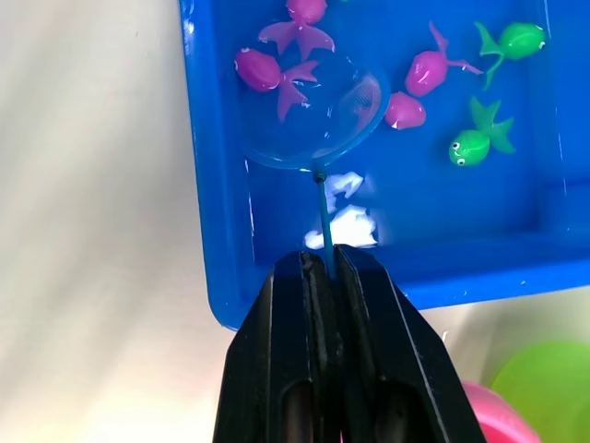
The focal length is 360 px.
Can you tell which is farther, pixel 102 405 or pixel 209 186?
pixel 102 405

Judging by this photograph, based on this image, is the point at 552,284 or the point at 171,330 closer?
the point at 552,284

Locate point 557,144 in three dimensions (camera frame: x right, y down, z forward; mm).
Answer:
(142, -40, 193)

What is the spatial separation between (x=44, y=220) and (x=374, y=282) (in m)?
0.189

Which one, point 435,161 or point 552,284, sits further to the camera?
point 435,161

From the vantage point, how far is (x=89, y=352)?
0.619 feet

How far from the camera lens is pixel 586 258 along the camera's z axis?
0.146m

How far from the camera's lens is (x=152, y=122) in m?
0.192

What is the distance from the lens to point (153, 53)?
19.1cm

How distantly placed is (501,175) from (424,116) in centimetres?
5.6

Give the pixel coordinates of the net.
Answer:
(313, 121)

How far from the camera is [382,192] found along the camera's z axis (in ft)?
0.628

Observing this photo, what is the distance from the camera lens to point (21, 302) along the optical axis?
7.39 inches

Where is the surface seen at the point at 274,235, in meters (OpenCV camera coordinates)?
(-0.011, 0.009, 0.185)

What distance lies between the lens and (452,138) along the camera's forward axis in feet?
0.638

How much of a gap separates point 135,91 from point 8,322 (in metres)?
0.139

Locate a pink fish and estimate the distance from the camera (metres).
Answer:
(263, 73), 0.170 metres

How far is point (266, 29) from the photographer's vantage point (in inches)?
7.01
